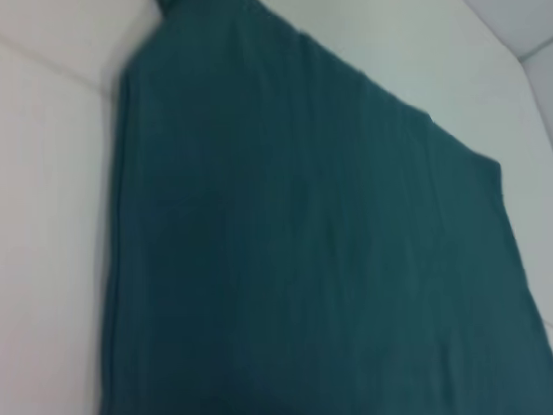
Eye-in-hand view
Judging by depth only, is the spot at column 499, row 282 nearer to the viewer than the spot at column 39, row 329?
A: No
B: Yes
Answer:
A
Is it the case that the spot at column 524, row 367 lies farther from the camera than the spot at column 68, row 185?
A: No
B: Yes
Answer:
B
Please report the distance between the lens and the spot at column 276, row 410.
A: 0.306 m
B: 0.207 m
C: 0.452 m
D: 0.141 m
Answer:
A
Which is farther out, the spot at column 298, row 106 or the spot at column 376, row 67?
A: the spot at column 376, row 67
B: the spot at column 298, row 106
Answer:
A
